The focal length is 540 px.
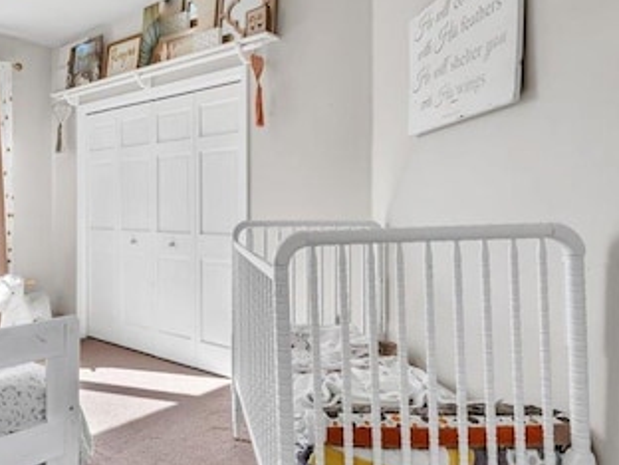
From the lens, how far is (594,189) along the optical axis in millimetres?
1373

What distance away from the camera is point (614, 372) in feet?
4.37

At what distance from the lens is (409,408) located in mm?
1321

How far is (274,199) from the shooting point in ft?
10.1

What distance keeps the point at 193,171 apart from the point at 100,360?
4.68 feet

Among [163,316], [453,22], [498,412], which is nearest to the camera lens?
[498,412]

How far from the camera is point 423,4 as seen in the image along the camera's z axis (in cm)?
216

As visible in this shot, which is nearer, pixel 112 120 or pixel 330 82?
pixel 330 82

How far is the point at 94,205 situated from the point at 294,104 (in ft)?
6.26

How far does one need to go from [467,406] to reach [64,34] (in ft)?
12.7

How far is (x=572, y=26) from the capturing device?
1430 mm

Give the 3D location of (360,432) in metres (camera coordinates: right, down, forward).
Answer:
(0.09, 0.41, 1.19)

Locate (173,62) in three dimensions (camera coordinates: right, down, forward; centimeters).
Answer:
(-85, -106, 323)

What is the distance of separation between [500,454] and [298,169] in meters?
1.95

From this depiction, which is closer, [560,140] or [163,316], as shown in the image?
[560,140]

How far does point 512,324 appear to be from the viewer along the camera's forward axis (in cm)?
130

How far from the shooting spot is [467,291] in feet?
5.95

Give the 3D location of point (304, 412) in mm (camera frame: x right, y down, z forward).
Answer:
(-24, 399, 1258)

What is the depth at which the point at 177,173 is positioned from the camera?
3.46 m

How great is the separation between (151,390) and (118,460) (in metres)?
0.87

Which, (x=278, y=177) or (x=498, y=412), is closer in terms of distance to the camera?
(x=498, y=412)

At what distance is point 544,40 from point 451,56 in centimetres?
40

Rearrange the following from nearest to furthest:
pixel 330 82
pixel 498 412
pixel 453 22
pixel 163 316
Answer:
pixel 498 412 < pixel 453 22 < pixel 330 82 < pixel 163 316
